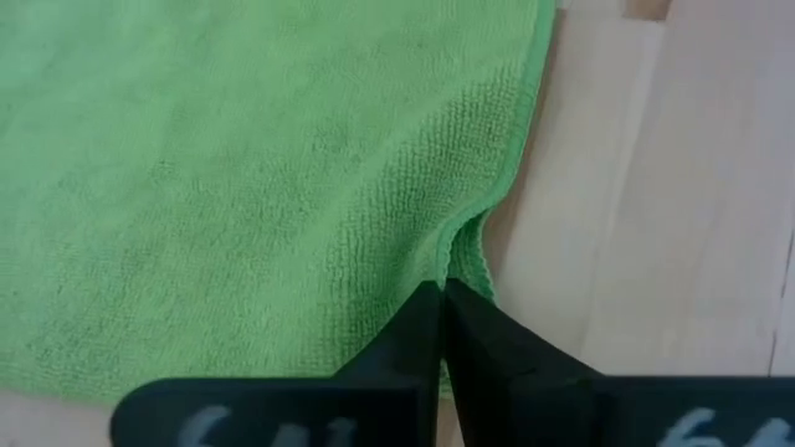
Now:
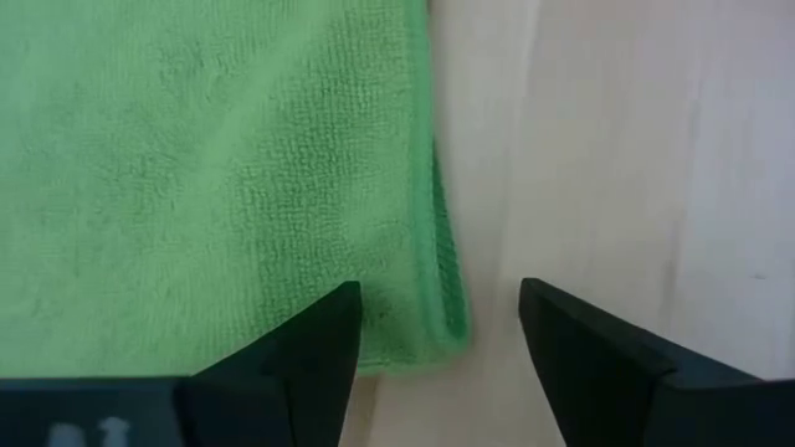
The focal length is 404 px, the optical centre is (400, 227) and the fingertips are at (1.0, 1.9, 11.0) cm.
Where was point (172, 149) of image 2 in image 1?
[306, 205]
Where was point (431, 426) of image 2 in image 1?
out of view
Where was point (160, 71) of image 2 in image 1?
[313, 144]
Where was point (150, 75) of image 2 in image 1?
[305, 146]
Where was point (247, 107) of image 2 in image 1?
[370, 176]
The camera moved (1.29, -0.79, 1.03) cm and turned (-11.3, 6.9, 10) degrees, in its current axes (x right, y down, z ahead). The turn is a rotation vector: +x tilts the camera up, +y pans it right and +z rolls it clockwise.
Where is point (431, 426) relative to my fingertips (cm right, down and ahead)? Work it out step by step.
Same point in image 1: out of view, so can't triangulate
Depth ≈ 10.9 cm
Right of the camera = (x − centre x) × depth / focal length = (431 − 400) × 10.9 / 404 = 0.8 cm
Down from the camera = (y − centre y) × depth / focal length = (426 − 227) × 10.9 / 404 = 5.4 cm
Offset = (right, down, depth) − fingertips = (0.8, 5.4, 10.9) − (1.0, 1.9, 11.0) = (-0.2, 3.5, -0.1) cm
Would the fingertips close on that exact spot? no
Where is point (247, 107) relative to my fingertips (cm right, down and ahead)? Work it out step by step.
Same point in image 1: (370, 176)
Lens distortion: small
Without the rotation = (370, 176) rotated by (11.3, -6.9, -10) degrees = (302, 101)
Parallax in x = 302 − 247 = 55 px
Pixels from centre = 302 − 400 = -98 px
Depth = (focal length × move right − pixels from centre × move ahead) / parallax = (404 × 1.29 − (-98) × 1.03) / 55 = (521.16 − (-100.94)) / 55 = 622.1 / 55 = 11.3 cm
Right of the camera = (x − centre x) × depth / focal length = (247 − 400) × 11.3 / 404 = -4.3 cm
Down from the camera = (y − centre y) × depth / focal length = (107 − 227) × 11.3 / 404 = -3.4 cm
Offset = (right, down, depth) − fingertips = (-4.3, -3.4, 11.3) − (1.0, 1.9, 11.0) = (-5.3, -5.3, 0.3) cm
Would the fingertips close on that exact spot? no
